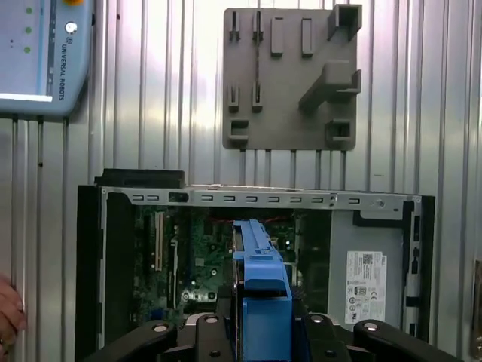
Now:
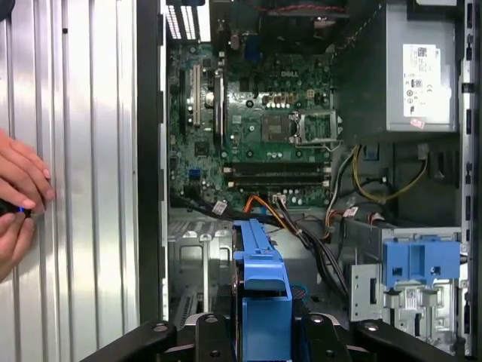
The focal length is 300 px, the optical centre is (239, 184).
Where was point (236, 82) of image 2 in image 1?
[200, 225]
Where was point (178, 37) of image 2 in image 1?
hidden
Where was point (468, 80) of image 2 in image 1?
[412, 294]
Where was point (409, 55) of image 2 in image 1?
[353, 262]
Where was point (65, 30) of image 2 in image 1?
[40, 166]
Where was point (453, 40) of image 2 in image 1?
[400, 246]
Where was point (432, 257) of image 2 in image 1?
out of view
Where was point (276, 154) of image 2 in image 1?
hidden
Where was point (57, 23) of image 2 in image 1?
[34, 160]
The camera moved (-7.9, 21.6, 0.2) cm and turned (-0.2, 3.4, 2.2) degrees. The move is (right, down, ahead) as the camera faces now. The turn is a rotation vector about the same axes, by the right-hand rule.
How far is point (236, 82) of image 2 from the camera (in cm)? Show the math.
In image 1: (200, 225)
Lens distortion: small
Without the rotation = (200, 225) rotated by (0.2, -3.4, -2.2) degrees = (183, 226)
Parallax in y = 226 - 82 = 144 px
Pixels from centre = 226 - 184 = 42 px
Depth = (focal length × move down - pixels from centre × move ahead) / parallax = (300 × 21.6 - 42 × 0.2) / 144 = (6480 - 8.4) / 144 = 6471.6 / 144 = 44.9 cm
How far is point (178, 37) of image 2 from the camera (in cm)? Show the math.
In image 1: hidden, so can't triangulate
Estimated depth ≈ 42.3 cm
